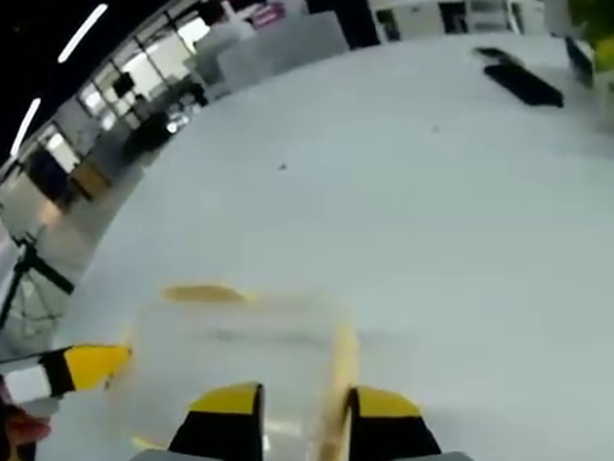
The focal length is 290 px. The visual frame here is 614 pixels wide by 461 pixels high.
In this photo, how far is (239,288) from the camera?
263mm

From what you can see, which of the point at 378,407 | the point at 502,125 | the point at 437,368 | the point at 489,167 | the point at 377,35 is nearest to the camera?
the point at 378,407

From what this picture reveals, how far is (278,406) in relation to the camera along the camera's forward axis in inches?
6.68

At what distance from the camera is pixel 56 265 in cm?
283.5

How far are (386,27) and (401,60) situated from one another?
7.251 ft

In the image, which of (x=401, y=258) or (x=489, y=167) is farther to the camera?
(x=489, y=167)

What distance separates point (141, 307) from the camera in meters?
0.30

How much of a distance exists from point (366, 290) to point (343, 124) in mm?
283

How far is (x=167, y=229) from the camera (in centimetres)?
40.5

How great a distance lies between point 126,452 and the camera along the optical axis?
17.4 cm

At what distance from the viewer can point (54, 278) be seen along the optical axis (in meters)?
0.58

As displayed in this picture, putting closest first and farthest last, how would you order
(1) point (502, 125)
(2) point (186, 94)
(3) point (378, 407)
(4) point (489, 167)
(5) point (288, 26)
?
(3) point (378, 407) < (4) point (489, 167) < (1) point (502, 125) < (5) point (288, 26) < (2) point (186, 94)

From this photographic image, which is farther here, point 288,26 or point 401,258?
point 288,26

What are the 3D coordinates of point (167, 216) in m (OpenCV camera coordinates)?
(-0.231, -0.028, 0.440)

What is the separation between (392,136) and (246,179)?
20.9cm

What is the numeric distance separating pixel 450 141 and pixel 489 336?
0.23 meters

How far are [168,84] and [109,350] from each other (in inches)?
220.65

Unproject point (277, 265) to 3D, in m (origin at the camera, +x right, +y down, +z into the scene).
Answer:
(-0.028, 0.032, 0.265)

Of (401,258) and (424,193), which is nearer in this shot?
(401,258)

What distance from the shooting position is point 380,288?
0.21 meters

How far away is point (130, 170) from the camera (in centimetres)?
396.1

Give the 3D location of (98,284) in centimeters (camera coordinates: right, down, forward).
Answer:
(-37.0, 8.5, 40.6)

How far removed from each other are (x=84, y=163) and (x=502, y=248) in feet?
17.16
